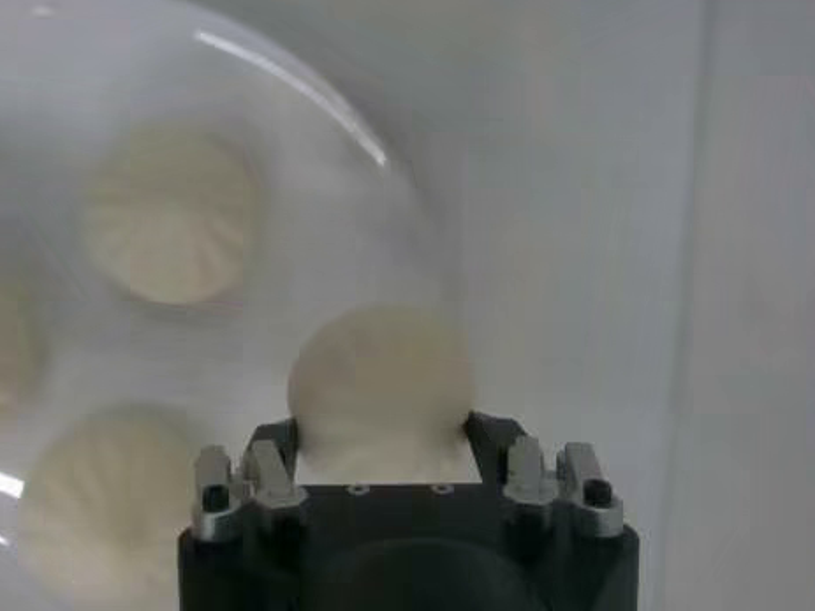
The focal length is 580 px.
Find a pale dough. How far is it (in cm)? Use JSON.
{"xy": [173, 198], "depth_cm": 27.7}
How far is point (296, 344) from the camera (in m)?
0.296
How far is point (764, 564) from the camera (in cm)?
37.7
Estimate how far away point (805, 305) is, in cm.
37.9
